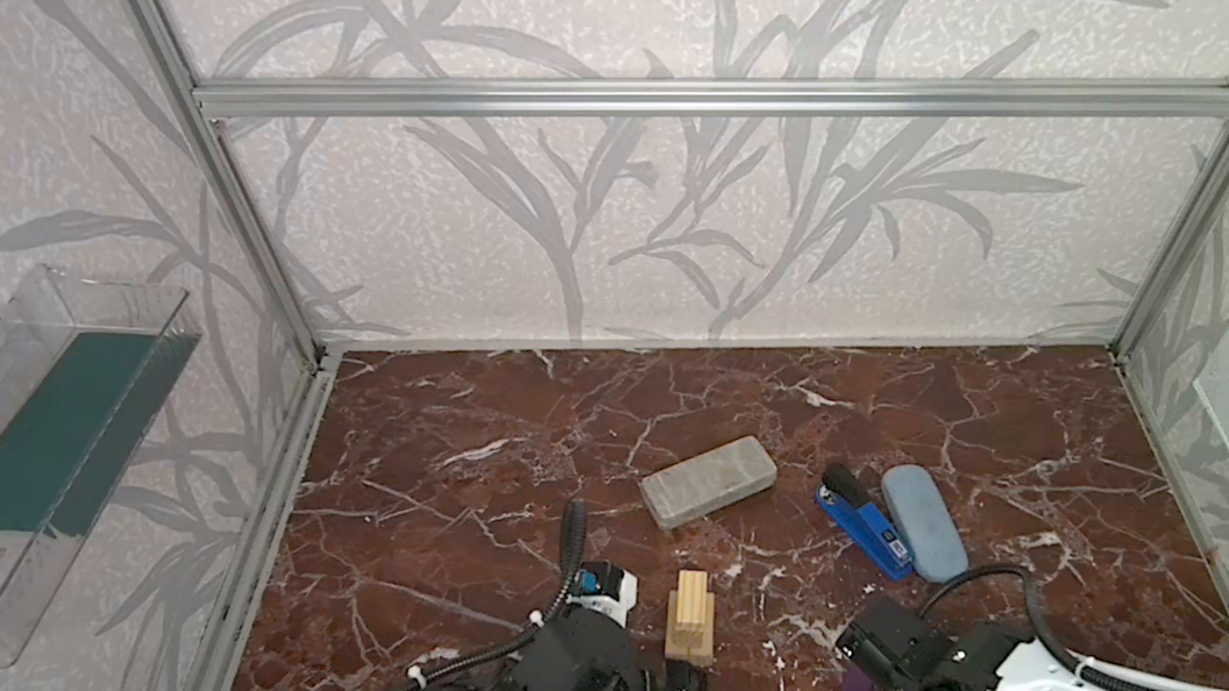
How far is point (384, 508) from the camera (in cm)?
106.8
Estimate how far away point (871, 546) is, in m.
1.00
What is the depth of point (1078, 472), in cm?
110.7
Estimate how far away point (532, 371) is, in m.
1.22
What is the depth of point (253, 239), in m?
1.09
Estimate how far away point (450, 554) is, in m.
1.02
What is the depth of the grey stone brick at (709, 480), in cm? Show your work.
Edges: (644, 505), (774, 456)
Physical size ≈ 17.4 cm
Size in pixels = sqrt((774 - 644)^2 + (505 - 456)^2) = 139 px
Focal length ≈ 860 px
Distance = focal length * physical size / size in pixels = 860 * 17.4 / 139 = 107.7 cm
